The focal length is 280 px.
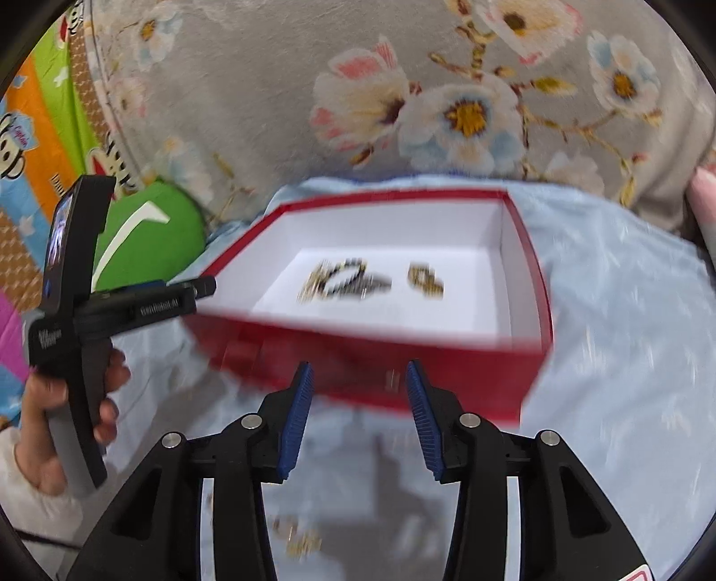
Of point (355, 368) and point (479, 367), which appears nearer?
point (479, 367)

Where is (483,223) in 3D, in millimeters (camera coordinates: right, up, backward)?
(159, 99, -324)

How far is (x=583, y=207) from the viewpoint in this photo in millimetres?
313

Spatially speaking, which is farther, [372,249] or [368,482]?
[372,249]

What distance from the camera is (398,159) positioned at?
44.1cm

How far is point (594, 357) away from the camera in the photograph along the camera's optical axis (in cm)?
18.1

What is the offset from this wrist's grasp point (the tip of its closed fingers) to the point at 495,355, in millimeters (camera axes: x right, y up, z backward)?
(71, 7, -5)

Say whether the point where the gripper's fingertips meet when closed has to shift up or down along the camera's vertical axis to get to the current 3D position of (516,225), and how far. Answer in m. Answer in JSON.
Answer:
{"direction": "up", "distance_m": 0.110}

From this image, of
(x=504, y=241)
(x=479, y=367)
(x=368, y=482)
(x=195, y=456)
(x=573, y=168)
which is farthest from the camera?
(x=573, y=168)

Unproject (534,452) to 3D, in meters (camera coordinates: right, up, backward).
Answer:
(0.053, -0.046, -0.063)

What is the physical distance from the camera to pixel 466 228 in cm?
33.6

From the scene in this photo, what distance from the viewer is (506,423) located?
0.580ft

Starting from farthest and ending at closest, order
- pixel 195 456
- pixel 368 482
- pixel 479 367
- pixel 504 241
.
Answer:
pixel 504 241
pixel 368 482
pixel 479 367
pixel 195 456

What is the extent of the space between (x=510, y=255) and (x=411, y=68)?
12.23 inches

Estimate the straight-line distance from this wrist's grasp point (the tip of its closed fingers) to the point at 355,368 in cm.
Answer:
5.6

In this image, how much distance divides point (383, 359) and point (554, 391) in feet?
0.506

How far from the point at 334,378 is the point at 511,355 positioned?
0.129 m

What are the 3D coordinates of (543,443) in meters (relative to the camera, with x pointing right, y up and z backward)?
(0.055, -0.043, -0.061)

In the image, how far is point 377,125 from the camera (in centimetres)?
39.3

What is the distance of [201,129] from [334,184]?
32.0 centimetres

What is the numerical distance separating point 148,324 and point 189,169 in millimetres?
537

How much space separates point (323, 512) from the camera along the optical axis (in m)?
0.154

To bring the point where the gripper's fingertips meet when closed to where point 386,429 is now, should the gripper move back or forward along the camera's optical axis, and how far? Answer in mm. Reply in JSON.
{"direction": "forward", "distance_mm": 71}

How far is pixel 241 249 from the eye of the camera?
336 mm

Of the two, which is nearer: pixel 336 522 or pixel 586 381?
pixel 336 522

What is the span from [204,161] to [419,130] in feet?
1.453

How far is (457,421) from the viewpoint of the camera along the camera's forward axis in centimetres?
7.6
